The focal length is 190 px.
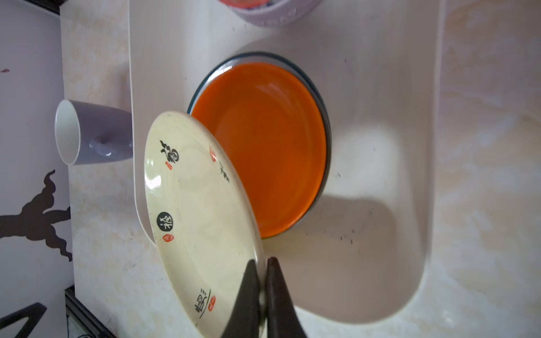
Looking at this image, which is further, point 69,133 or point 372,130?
point 69,133

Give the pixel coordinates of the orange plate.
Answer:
[263,146]

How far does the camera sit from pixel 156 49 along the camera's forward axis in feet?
0.73

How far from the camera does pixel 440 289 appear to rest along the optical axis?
0.15 metres

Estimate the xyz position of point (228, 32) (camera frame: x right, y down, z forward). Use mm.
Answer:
(-43, -146, 230)

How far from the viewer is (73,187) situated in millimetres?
484

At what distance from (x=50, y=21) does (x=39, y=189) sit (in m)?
0.41

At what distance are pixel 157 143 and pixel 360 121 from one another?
176mm

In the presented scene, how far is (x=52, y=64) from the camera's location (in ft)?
1.64

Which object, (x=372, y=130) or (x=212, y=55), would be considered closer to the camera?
(x=372, y=130)

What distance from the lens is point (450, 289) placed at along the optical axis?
0.489 feet

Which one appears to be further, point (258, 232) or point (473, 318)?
point (473, 318)

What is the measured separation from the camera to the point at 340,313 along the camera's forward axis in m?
0.12

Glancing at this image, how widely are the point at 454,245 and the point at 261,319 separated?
166 mm

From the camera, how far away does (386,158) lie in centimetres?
16.1

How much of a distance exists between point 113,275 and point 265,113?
0.49 meters

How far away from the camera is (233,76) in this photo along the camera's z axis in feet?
0.59

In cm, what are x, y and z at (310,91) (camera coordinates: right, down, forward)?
(3.6, -5.1, 14.7)
